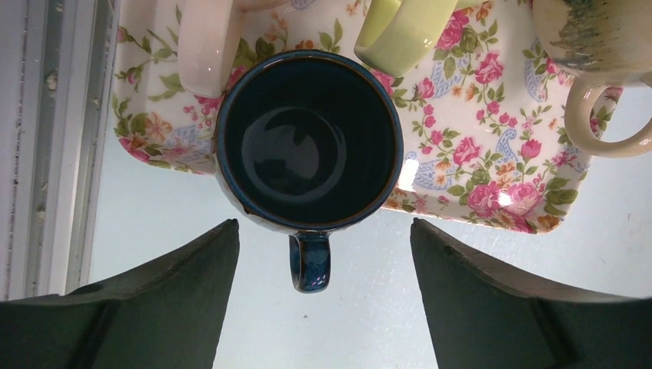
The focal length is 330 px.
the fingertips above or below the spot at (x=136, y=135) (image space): below
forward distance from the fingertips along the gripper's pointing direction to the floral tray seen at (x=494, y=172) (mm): 73
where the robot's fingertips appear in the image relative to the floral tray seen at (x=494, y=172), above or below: below
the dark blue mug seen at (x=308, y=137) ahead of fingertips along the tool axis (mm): 45
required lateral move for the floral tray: right
